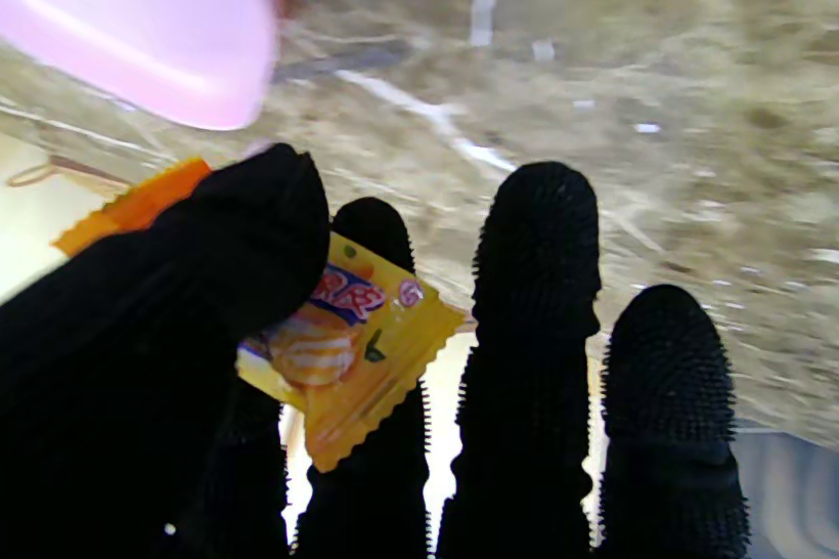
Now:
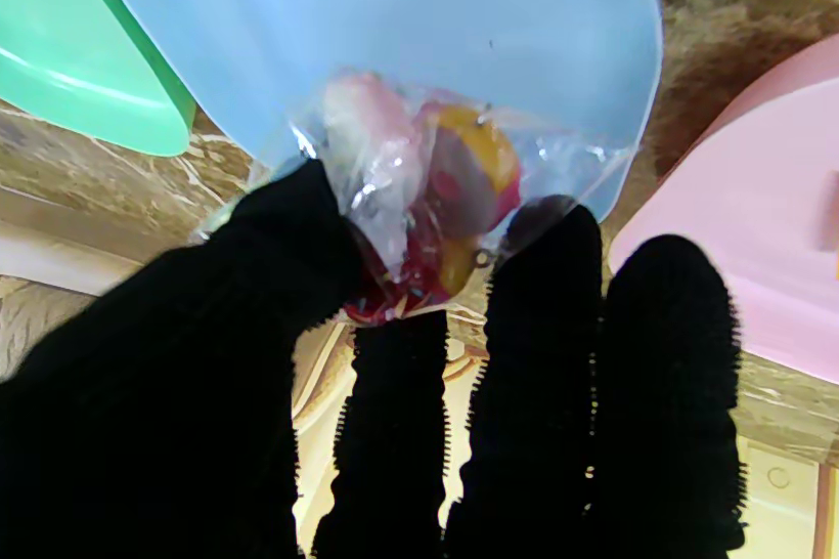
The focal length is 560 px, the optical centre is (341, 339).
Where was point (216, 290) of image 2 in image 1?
on the gripper
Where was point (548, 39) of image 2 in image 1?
out of view
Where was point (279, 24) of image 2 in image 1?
out of view
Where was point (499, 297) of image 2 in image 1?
on the gripper
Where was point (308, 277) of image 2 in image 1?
on the gripper
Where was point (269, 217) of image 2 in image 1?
on the gripper
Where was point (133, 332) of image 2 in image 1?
on the gripper
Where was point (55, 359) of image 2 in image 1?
on the gripper
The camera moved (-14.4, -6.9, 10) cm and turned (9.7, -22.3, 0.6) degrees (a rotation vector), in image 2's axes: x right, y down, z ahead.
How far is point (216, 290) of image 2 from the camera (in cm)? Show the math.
In image 1: it moves with the camera, so can't triangulate
Estimated depth ≈ 7.4 cm
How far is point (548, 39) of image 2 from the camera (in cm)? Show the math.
In image 1: out of view, so can't triangulate
Estimated depth ≈ 11.7 cm
